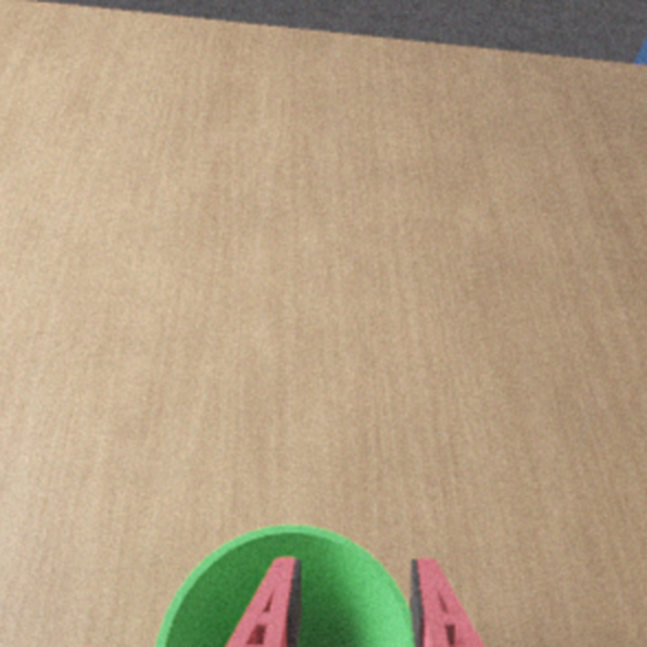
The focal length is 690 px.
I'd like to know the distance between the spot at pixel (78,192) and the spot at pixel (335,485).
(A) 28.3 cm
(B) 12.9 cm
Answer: A
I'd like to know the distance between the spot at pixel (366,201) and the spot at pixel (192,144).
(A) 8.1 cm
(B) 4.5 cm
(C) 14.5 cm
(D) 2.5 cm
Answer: C
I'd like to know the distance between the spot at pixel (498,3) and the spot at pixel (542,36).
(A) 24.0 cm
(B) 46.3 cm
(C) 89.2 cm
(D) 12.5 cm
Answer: A
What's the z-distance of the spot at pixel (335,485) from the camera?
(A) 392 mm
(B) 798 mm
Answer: A
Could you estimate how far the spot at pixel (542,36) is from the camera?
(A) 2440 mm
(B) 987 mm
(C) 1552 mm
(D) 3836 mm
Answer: A
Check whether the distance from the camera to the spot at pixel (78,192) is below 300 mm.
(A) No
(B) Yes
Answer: A
